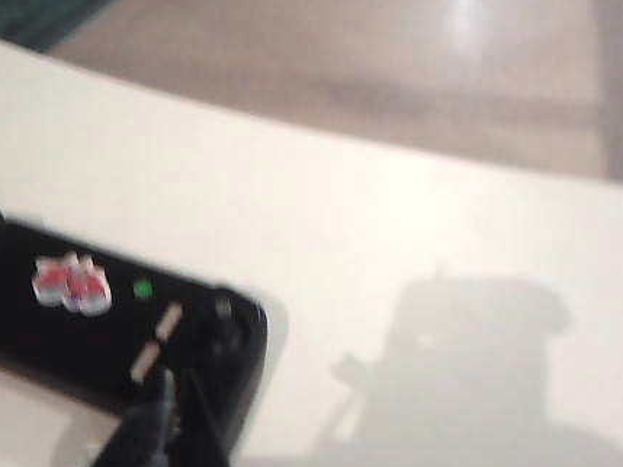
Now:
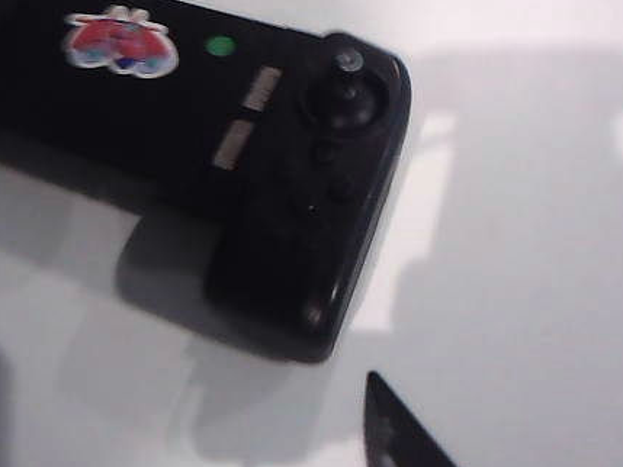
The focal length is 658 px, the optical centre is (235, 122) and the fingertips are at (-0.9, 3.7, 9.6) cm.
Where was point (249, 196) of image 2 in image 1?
[153, 401]
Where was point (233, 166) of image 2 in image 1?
[142, 380]
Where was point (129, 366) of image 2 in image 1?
out of view
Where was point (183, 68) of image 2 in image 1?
[114, 305]
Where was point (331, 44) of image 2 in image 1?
[216, 296]
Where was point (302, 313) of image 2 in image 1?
out of view
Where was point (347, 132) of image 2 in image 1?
[223, 358]
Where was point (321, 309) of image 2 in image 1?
out of view
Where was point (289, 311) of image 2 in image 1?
out of view
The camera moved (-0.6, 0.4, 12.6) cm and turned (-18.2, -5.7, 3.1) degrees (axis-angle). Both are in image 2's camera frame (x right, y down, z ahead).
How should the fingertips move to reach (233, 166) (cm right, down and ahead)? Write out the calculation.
Match in image 1: (142, 380)
Lens distortion: small, but the point shifts too little to triangulate reliably
Estimated depth: about 21.4 cm
Right of the camera = (x - centre x) * depth / focal length = (233 - 235) * 21.4 / 658 = -0.1 cm
Down from the camera = (y - centre y) * depth / focal length = (166 - 122) * 21.4 / 658 = 1.4 cm
From the fingertips = (right, down, depth) - fingertips = (-0.1, 1.4, 21.4) - (-0.9, 3.7, 9.6) = (0.8, -2.3, 11.8) cm
Between the fingers? no
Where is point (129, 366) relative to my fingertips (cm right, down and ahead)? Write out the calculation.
Match in image 1: out of view, so can't triangulate
Estimated depth: about 20.8 cm
Right of the camera = (x - centre x) * depth / focal length = (129 - 235) * 20.8 / 658 = -3.4 cm
Down from the camera = (y - centre y) * depth / focal length = (366 - 122) * 20.8 / 658 = 7.7 cm
From the fingertips = (right, down, depth) - fingertips = (-3.4, 7.7, 20.8) - (-0.9, 3.7, 9.6) = (-2.5, 4.0, 11.2) cm
Between the fingers? no
